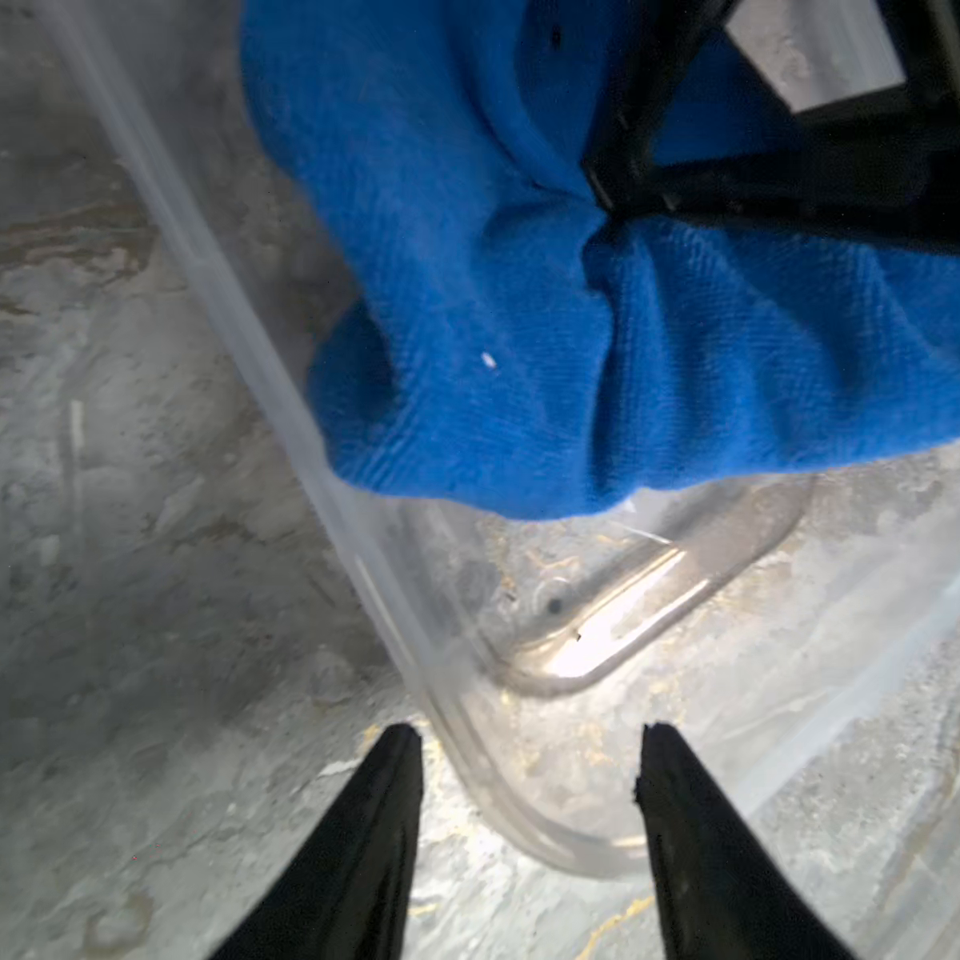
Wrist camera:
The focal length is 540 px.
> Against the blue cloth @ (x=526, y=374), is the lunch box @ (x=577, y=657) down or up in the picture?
down
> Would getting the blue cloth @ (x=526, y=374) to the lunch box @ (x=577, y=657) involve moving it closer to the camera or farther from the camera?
farther
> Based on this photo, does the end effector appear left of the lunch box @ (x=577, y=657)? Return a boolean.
true
